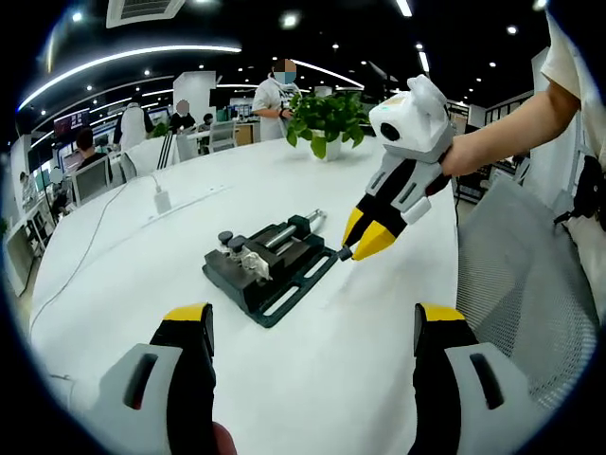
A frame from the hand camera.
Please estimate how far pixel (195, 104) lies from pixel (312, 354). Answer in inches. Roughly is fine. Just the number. 214
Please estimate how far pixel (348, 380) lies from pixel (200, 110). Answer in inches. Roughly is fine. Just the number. 215
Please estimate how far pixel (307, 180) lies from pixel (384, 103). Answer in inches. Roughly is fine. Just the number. 17
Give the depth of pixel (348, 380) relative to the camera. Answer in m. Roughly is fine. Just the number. 0.13
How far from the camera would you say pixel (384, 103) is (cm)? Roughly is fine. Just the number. 17
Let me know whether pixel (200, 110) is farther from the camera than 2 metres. Yes.
